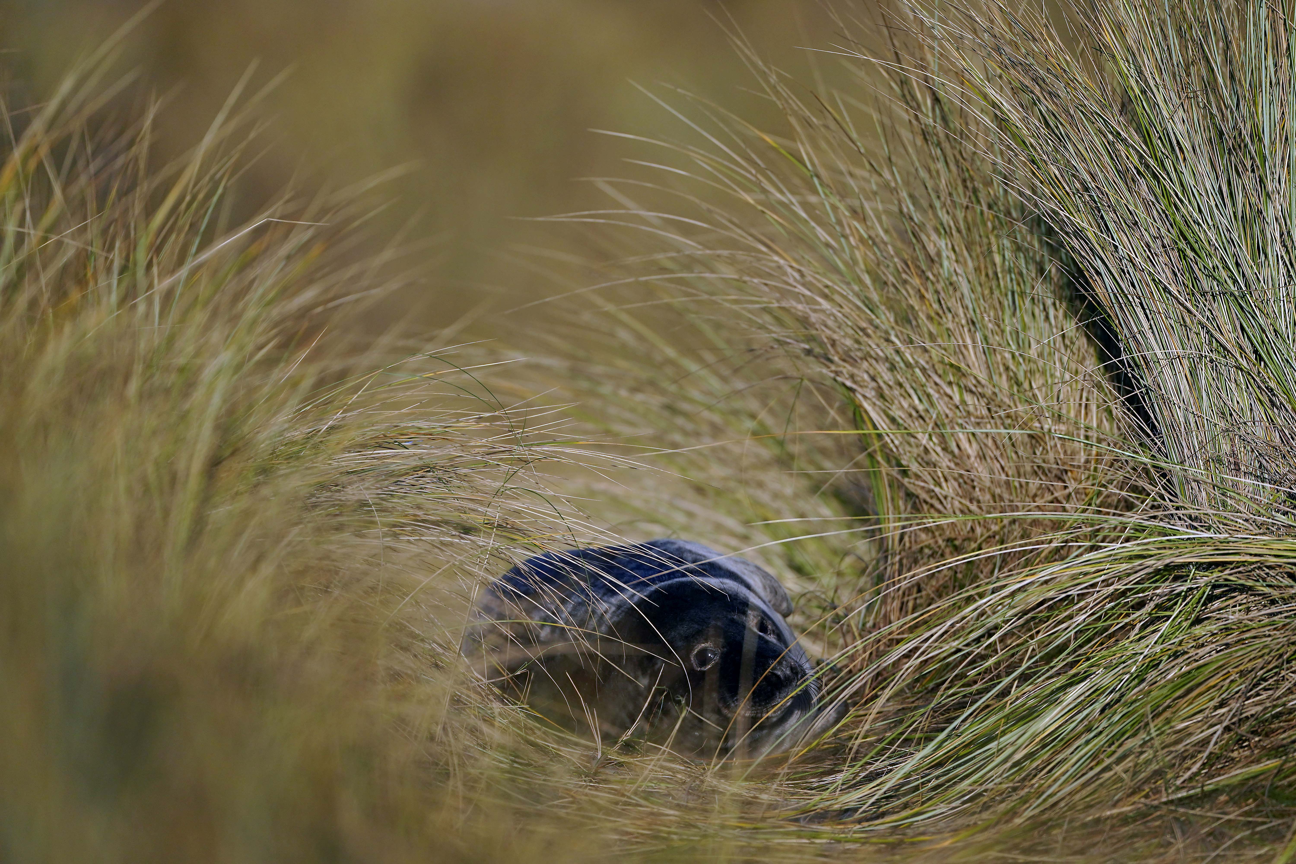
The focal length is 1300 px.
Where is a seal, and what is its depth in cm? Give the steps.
Pixel: (649, 648)
Opposite edges: (476, 612), (818, 682)
Apparent size = √((818 − 476)² + (682 − 612)²) = 349 px
True size ≈ 48.0 cm
Depth = focal length × true size ÷ apparent size = 1300 × 48.0 ÷ 349 = 178.8 cm
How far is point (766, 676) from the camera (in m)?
1.774
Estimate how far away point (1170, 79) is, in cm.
179.0
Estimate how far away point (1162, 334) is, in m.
1.766
